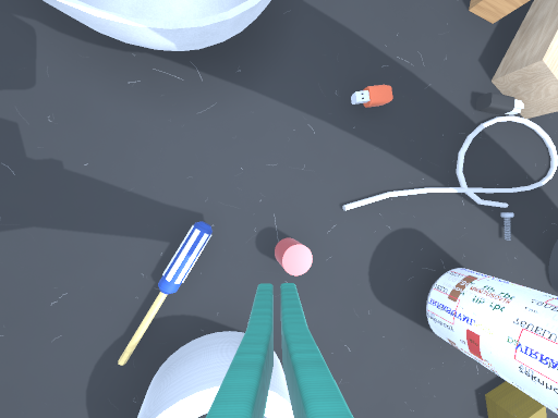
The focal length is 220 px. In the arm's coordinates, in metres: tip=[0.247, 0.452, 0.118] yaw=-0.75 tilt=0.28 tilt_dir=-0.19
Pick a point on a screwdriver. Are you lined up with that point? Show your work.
Screwdriver: at (172, 278)
Going straight down, the gripper lands at: (256, 260)
Error right in the picture ≈ -0.056 m
Error up in the picture ≈ -0.002 m
Picture right, in the arm's axes = (cos(yaw), sin(yaw)) = (cos(-0.75), sin(-0.75)) = (0.732, -0.682)
Picture up, in the arm's axes = (-sin(yaw), cos(yaw)) = (0.682, 0.732)
Move = error right · picture right + error up · picture up = -0.056 · (0.732, -0.682) + (-0.002) · (0.682, 0.732) = (-0.042, 0.037) m
Goal = tip + move = (0.247, 0.452) + (-0.042, 0.037) = (0.205, 0.489) m
Distance to move = √((-0.042)² + 0.037²) = 0.056 m
Lined up (within 0.02 m)? 0.056 ≥ 0.02, so no
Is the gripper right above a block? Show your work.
Block: at (512, 403)
Going straight down, the gripper lands at: (256, 260)
Error right in the picture ≈ 0.272 m
Error up in the picture ≈ -0.176 m
Picture right, in the arm's axes = (cos(yaw), sin(yaw)) = (cos(-0.75), sin(-0.75)) = (0.732, -0.682)
Picture up, in the arm's axes = (-sin(yaw), cos(yaw)) = (0.682, 0.732)
Move = error right · picture right + error up · picture up = 0.272 · (0.732, -0.682) + (-0.176) · (0.682, 0.732) = (0.079, -0.314) m
Goal = tip + move = (0.247, 0.452) + (0.079, -0.314) = (0.326, 0.138) m
Distance to move = √(0.079² + (-0.314)²) = 0.324 m
Lined up (within 0.02 m)? 0.324 ≥ 0.02, so no
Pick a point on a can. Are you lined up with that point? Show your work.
Can: at (500, 329)
Going straight down, the gripper lands at: (256, 260)
Error right in the picture ≈ 0.167 m
Error up in the picture ≈ -0.048 m
Picture right, in the arm's axes = (cos(yaw), sin(yaw)) = (cos(-0.75), sin(-0.75)) = (0.732, -0.682)
Picture up, in the arm's axes = (-sin(yaw), cos(yaw)) = (0.682, 0.732)
Move = error right · picture right + error up · picture up = 0.167 · (0.732, -0.682) + (-0.048) · (0.682, 0.732) = (0.090, -0.149) m
Goal = tip + move = (0.247, 0.452) + (0.090, -0.149) = (0.337, 0.303) m
Distance to move = √(0.090² + (-0.149)²) = 0.174 m
Lined up (within 0.02 m)? 0.174 ≥ 0.02, so no
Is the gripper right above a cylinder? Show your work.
Cylinder: at (293, 256)
Going straight down, the gripper lands at: (256, 260)
Error right in the picture ≈ 0.024 m
Error up in the picture ≈ 0.008 m
Picture right, in the arm's axes = (cos(yaw), sin(yaw)) = (cos(-0.75), sin(-0.75)) = (0.732, -0.682)
Picture up, in the arm's axes = (-sin(yaw), cos(yaw)) = (0.682, 0.732)
Move = error right · picture right + error up · picture up = 0.024 · (0.732, -0.682) + 0.008 · (0.682, 0.732) = (0.023, -0.011) m
Goal = tip + move = (0.247, 0.452) + (0.023, -0.011) = (0.270, 0.441) m
Distance to move = √(0.023² + (-0.011)²) = 0.025 m
Lined up (within 0.02 m)? 0.025 ≥ 0.02, so no
